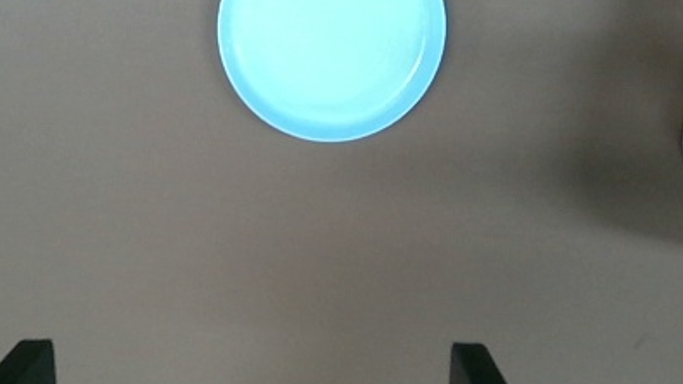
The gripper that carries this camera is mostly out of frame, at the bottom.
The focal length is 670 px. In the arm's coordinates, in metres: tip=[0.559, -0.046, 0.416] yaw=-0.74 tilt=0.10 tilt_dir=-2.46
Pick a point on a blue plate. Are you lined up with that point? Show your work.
Blue plate: pixel (332, 14)
Going straight down, the gripper lands at: (289, 110)
Offset right in the image: about 0.037 m
Offset up in the image: about 0.080 m
Image right, in the arm's axes = (cos(yaw), sin(yaw)) = (cos(-0.74), sin(-0.74)) = (0.738, -0.674)
Image up, in the arm's axes = (-sin(yaw), cos(yaw)) = (0.674, 0.738)
Move = offset right * image right + offset up * image up = 0.037 * (0.738, -0.674) + 0.080 * (0.674, 0.738) = (0.081, 0.034) m
New position = tip + move = (0.559, -0.046) + (0.081, 0.034) = (0.640, -0.012) m
Length of the move = sqrt(0.081^2 + 0.034^2) = 0.088 m
Lined up (within 0.02 m)? 0.088 >= 0.02, so no
